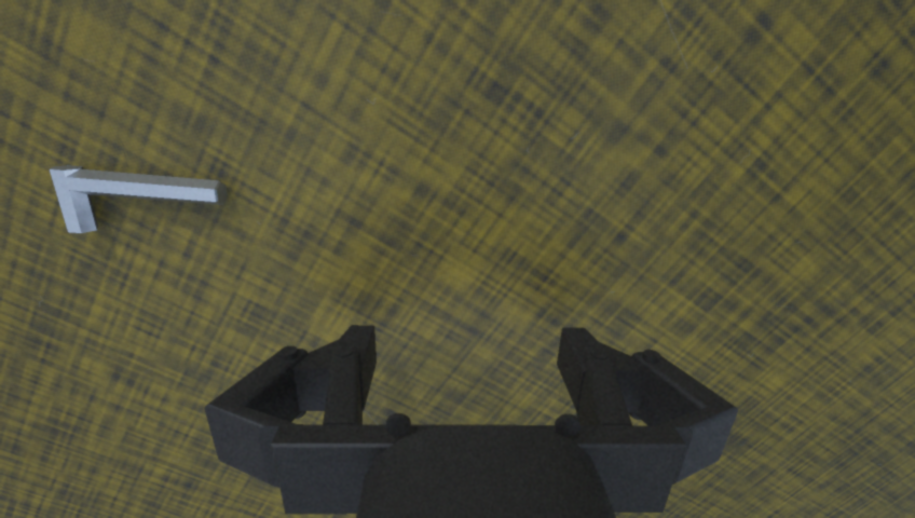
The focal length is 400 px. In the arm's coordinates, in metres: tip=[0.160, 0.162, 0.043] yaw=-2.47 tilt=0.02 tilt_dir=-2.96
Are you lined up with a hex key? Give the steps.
Hex key: at (125, 186)
Going straight down, the gripper lands at: (465, 319)
Error right in the picture ≈ -0.102 m
Error up in the picture ≈ 0.049 m
Picture right, in the arm's axes = (cos(yaw), sin(yaw)) = (cos(-2.47), sin(-2.47)) = (-0.783, -0.622)
Picture up, in the arm's axes = (-sin(yaw), cos(yaw)) = (0.622, -0.783)
Move = error right × picture right + error up × picture up = -0.102 × (-0.783, -0.622) + 0.049 × (0.622, -0.783) = (0.110, 0.025) m
Goal = tip + move = (0.160, 0.162) + (0.110, 0.025) = (0.270, 0.187) m
Distance to move = √(0.110² + 0.025²) = 0.113 m
Lined up (within 0.02 m)? 0.113 ≥ 0.02, so no
